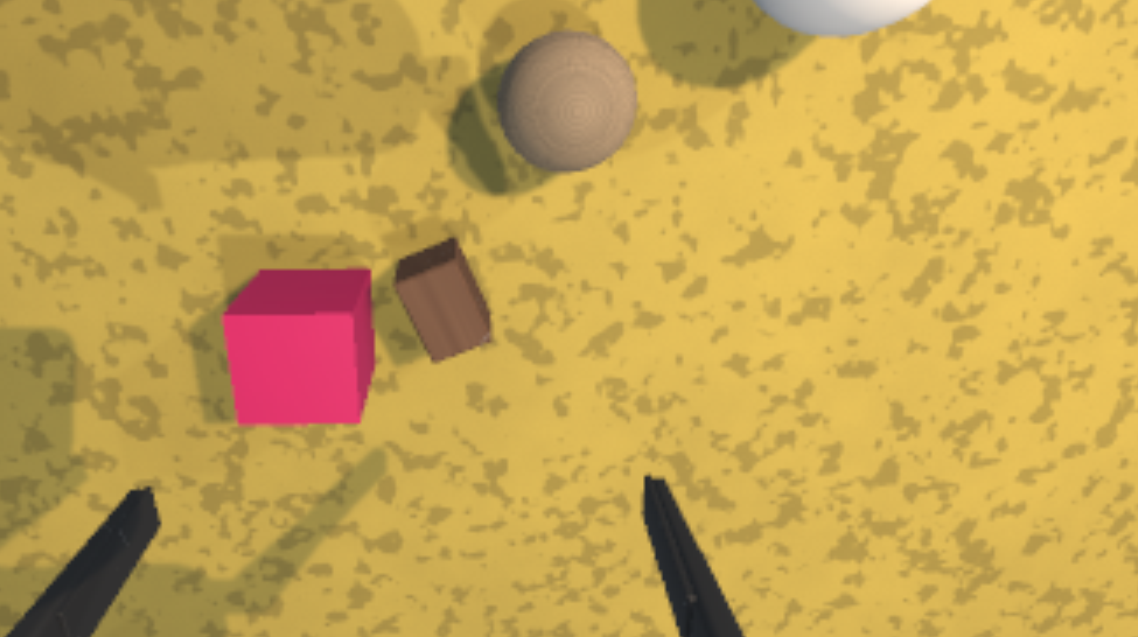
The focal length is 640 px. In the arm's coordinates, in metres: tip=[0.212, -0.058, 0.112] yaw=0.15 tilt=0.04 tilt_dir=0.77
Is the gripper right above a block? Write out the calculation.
Block: at (442, 299)
Going straight down, the gripper lands at: (424, 321)
Offset right in the image: about 0.006 m
Offset up in the image: about 0.007 m
Image right, in the arm's axes = (cos(yaw), sin(yaw)) = (cos(0.15), sin(0.15)) = (0.989, 0.149)
Image up, in the arm's axes = (-sin(yaw), cos(yaw)) = (-0.149, 0.989)
Move = offset right * image right + offset up * image up = 0.006 * (0.989, 0.149) + 0.007 * (-0.149, 0.989) = (0.005, 0.008) m
New position = tip + move = (0.212, -0.058) + (0.005, 0.008) = (0.217, -0.050) m
Distance to move = sqrt(0.005^2 + 0.008^2) = 0.009 m
Lined up (within 0.02 m)? 0.009 < 0.02, so yes
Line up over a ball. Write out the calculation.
Ball: at (569, 103)
Going straight down, the gripper lands at: (424, 321)
Offset right in the image: about 0.042 m
Offset up in the image: about 0.068 m
Image right, in the arm's axes = (cos(yaw), sin(yaw)) = (cos(0.15), sin(0.15)) = (0.989, 0.149)
Image up, in the arm's axes = (-sin(yaw), cos(yaw)) = (-0.149, 0.989)
Move = offset right * image right + offset up * image up = 0.042 * (0.989, 0.149) + 0.068 * (-0.149, 0.989) = (0.031, 0.074) m
New position = tip + move = (0.212, -0.058) + (0.031, 0.074) = (0.243, 0.016) m
Distance to move = sqrt(0.031^2 + 0.074^2) = 0.080 m
Lined up to begin with (within 0.02 m)? 0.080 >= 0.02, so no
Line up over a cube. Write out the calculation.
Cube: at (302, 348)
Going straight down, the gripper lands at: (424, 321)
Offset right in the image: about -0.035 m
Offset up in the image: about -0.001 m
Image right, in the arm's axes = (cos(yaw), sin(yaw)) = (cos(0.15), sin(0.15)) = (0.989, 0.149)
Image up, in the arm's axes = (-sin(yaw), cos(yaw)) = (-0.149, 0.989)
Move = offset right * image right + offset up * image up = -0.035 * (0.989, 0.149) + (-0.001) * (-0.149, 0.989) = (-0.034, -0.006) m
New position = tip + move = (0.212, -0.058) + (-0.034, -0.006) = (0.178, -0.064) m
Distance to move = sqrt((-0.034)^2 + (-0.006)^2) = 0.035 m
Lined up to begin with (within 0.02 m)? 0.035 >= 0.02, so no
